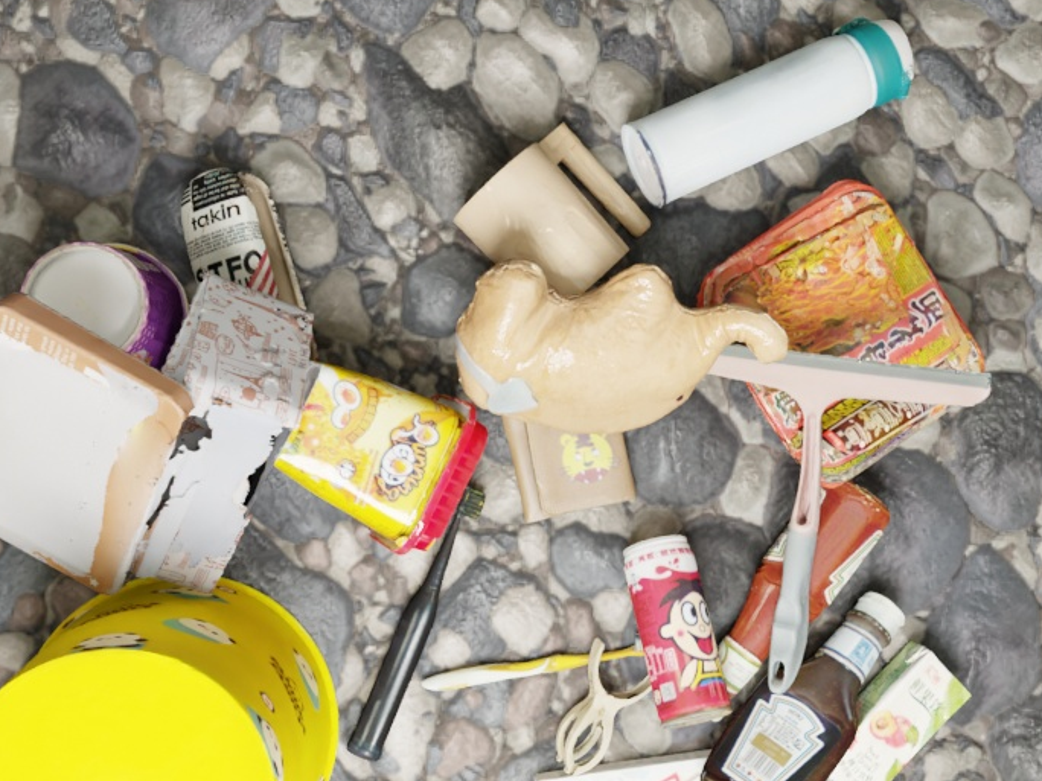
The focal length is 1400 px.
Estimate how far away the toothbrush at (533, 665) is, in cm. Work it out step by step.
Edge pixels: (421, 686), (642, 646)
True span across the line of sight: about 16.8 cm
Span in the image = sqrt((642 - 421)^2 + (686 - 646)^2) = 225 px
Distance = focal length * true span / span in the image = 1400 * 16.8 / 225 = 104.5 cm
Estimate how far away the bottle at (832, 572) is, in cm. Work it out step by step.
Edge pixels: (877, 497), (721, 669)
True span across the line of sight: about 17.4 cm
Span in the image = sqrt((877 - 721)^2 + (669 - 497)^2) = 232 px
Distance = focal length * true span / span in the image = 1400 * 17.4 / 232 = 105.0 cm
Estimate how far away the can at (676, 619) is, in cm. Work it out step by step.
Edge pixels: (649, 537), (698, 723)
True span across the line of sight: about 14.0 cm
Span in the image = sqrt((698 - 649)^2 + (723 - 537)^2) = 192 px
Distance = focal length * true span / span in the image = 1400 * 14.0 / 192 = 102.1 cm
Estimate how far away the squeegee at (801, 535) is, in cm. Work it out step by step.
Edge pixels: (986, 372), (770, 687)
True span across the line of sight: about 27.1 cm
Span in the image = sqrt((986 - 770)^2 + (687 - 372)^2) = 382 px
Distance = focal length * true span / span in the image = 1400 * 27.1 / 382 = 99.3 cm
